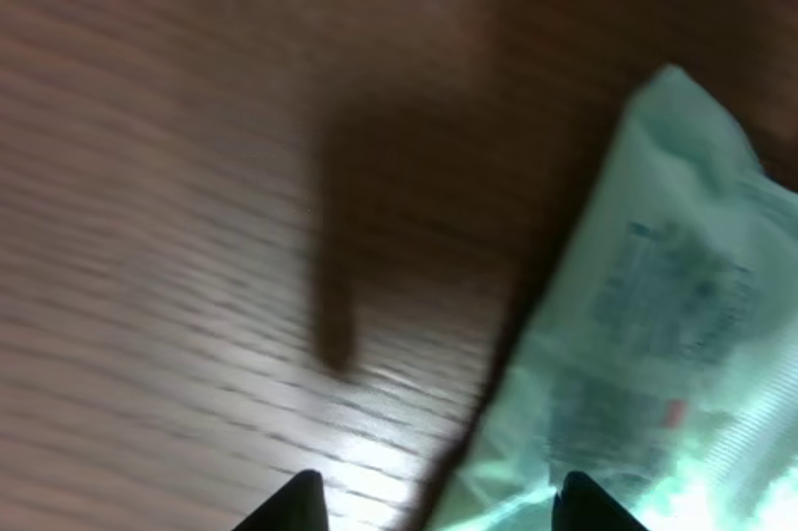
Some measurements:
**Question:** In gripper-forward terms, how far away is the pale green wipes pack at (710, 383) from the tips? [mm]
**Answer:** 8 mm

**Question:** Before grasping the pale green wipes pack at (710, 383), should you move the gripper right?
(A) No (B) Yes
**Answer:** B

